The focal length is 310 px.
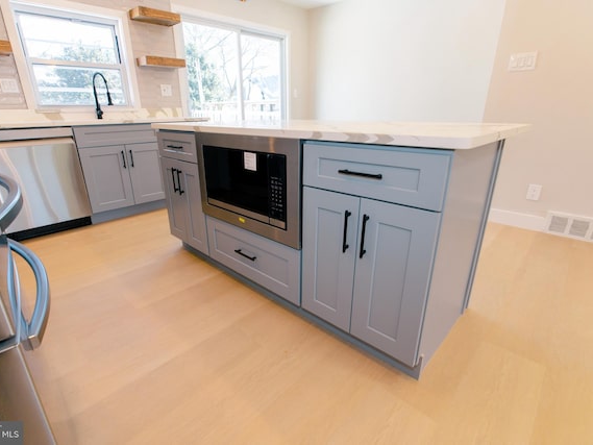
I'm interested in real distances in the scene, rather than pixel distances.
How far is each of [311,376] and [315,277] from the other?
1.33 ft

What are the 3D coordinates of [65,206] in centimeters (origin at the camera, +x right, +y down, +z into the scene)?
(-197, -13, 255)

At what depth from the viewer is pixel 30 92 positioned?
256 cm

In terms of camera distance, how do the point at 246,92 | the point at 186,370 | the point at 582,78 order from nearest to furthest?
1. the point at 186,370
2. the point at 582,78
3. the point at 246,92

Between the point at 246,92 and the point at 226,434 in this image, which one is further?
the point at 246,92

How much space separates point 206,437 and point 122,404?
0.36 metres

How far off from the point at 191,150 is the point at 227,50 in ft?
9.13

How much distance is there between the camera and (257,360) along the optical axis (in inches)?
52.4

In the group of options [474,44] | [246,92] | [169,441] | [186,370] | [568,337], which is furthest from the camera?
[246,92]

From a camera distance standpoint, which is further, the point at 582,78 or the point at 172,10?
the point at 172,10

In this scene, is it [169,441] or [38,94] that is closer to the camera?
[169,441]

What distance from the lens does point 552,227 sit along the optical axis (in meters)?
2.68

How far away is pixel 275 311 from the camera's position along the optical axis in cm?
165

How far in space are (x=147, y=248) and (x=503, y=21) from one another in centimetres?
341

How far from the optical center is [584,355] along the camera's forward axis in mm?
1396

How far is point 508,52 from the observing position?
103 inches

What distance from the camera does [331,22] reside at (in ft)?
14.4

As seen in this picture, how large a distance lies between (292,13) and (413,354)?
4.76m

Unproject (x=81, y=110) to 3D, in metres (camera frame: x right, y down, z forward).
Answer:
(-2.09, -1.08, 2.92)

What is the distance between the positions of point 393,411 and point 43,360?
1119mm

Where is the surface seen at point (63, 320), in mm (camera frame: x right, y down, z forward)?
(-1205, 505, 1542)

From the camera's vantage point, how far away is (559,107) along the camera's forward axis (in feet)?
8.13

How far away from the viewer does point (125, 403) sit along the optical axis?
1.12 m
